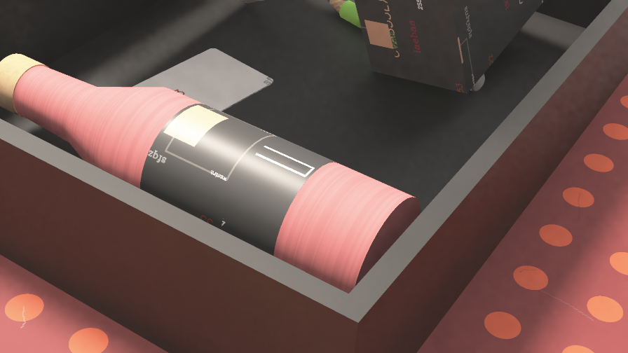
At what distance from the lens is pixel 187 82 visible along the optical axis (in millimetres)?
566

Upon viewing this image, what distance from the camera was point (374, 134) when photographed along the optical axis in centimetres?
53.7

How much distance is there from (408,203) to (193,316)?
104mm

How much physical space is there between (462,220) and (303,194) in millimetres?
68

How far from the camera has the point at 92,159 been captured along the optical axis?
452 millimetres

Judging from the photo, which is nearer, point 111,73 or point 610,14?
point 610,14

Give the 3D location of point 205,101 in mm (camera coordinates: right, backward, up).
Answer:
(-64, -551, 44)

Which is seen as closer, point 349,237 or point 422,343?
point 349,237

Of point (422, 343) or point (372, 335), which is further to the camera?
point (422, 343)

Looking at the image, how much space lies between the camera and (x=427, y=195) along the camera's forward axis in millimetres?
497

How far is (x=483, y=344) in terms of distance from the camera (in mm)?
422

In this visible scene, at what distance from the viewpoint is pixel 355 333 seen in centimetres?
33.0

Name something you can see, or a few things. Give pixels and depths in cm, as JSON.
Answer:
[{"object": "bottle", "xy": [219, 170], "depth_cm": 41.6}]

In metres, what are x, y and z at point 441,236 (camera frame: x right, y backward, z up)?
(0.051, -0.376, -0.024)

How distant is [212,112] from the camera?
0.443 metres

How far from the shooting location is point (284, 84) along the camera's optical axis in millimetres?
572

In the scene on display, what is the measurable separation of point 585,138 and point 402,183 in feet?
0.410
